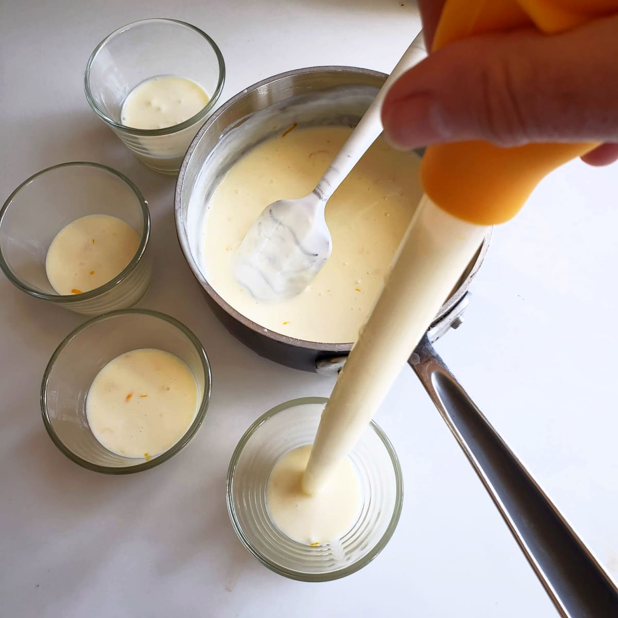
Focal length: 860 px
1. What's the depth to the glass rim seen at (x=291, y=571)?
Roughly 369 millimeters
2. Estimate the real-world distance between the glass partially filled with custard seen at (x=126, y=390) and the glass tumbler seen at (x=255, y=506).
Roughly 84 millimeters
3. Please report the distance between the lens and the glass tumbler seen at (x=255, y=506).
Roughly 401 millimeters
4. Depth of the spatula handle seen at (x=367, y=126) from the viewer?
Roughly 411 millimeters
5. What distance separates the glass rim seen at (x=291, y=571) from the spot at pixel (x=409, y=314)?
Roughly 147 millimeters
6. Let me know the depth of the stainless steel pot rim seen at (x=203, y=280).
Roughly 378 millimeters
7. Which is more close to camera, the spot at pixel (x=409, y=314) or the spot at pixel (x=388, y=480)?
The spot at pixel (x=409, y=314)
